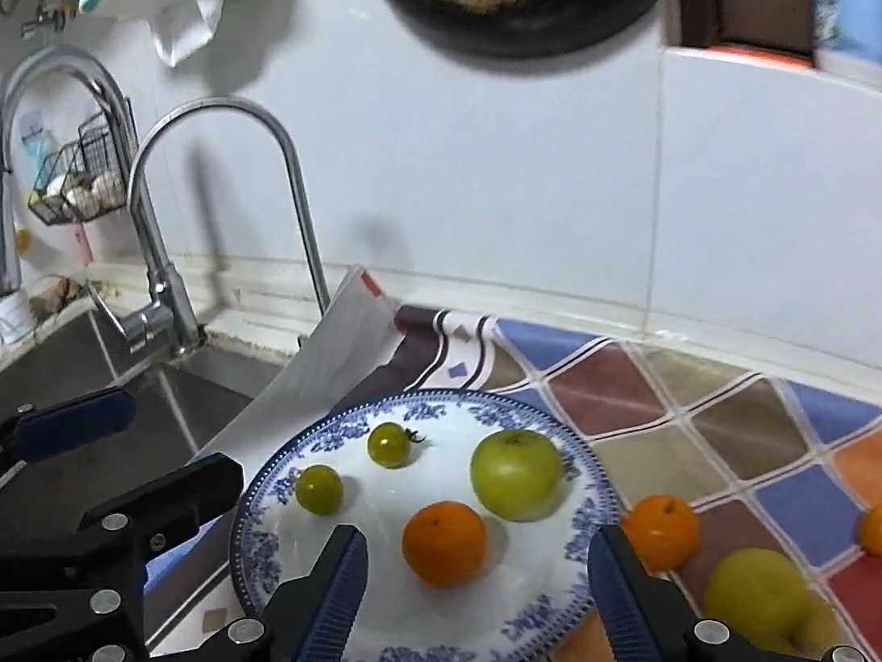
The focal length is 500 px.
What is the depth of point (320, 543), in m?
0.27
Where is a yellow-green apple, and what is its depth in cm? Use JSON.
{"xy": [756, 597], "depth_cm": 17.7}
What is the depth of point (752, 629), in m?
0.17
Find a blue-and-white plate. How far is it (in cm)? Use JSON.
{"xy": [551, 621], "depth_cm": 21.2}
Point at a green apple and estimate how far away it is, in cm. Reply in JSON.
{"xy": [517, 474], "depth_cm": 25.1}
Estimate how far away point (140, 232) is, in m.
0.43
